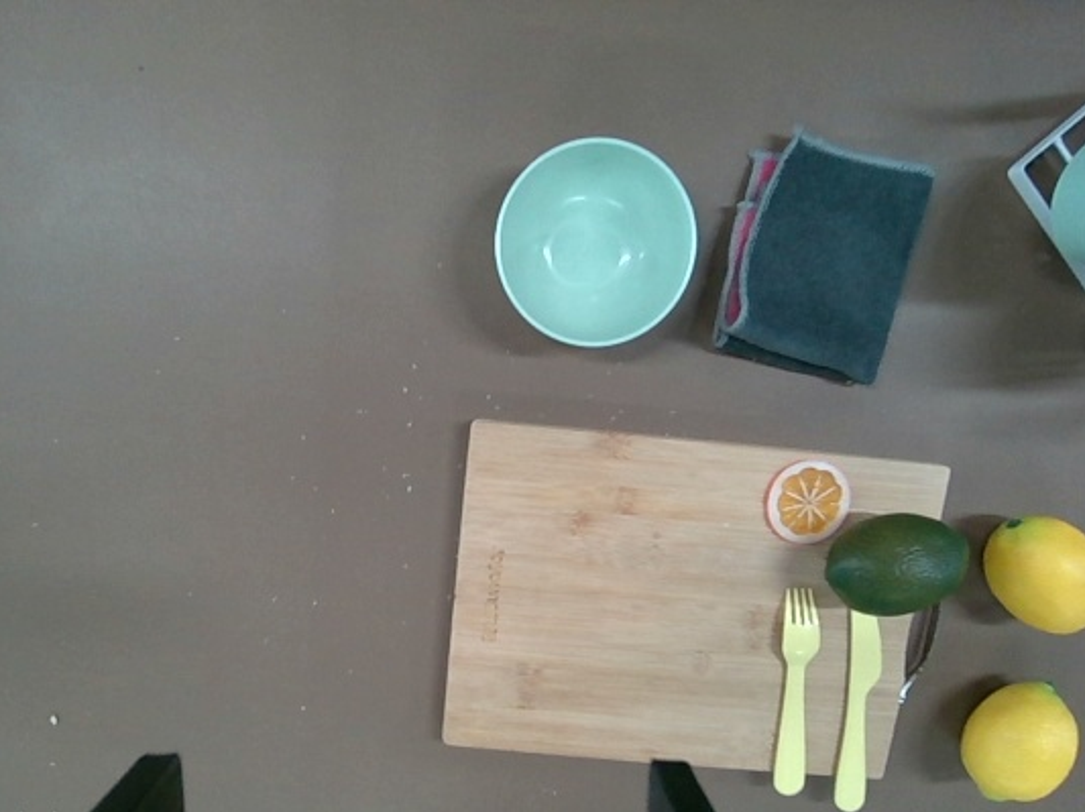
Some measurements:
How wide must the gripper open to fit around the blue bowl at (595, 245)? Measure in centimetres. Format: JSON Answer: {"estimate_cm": 11.9}
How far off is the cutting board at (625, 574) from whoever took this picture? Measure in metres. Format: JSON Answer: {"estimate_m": 0.548}
